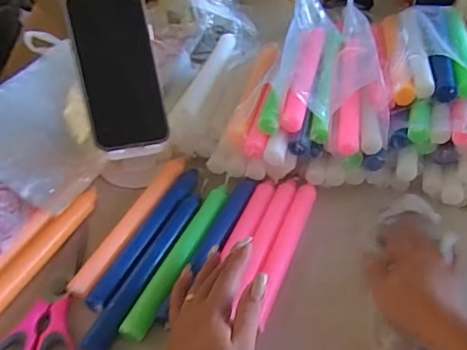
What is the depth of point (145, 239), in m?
0.48
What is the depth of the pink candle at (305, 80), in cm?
55.8
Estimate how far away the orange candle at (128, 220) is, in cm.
50.3
